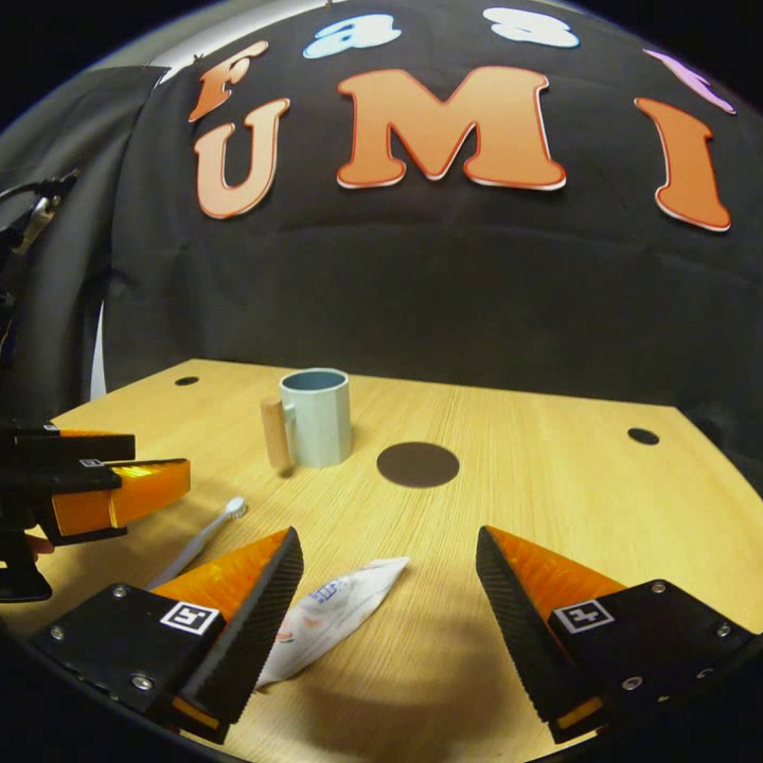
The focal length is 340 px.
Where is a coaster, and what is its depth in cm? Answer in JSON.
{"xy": [418, 464], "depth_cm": 36.5}
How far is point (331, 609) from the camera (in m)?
0.17
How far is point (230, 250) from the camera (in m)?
0.62
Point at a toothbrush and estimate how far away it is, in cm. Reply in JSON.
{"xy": [197, 540], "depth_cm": 23.3}
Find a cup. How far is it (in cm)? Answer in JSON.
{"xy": [316, 417], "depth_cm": 34.0}
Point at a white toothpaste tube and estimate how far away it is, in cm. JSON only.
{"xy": [330, 619], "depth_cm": 16.9}
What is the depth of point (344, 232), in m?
0.52
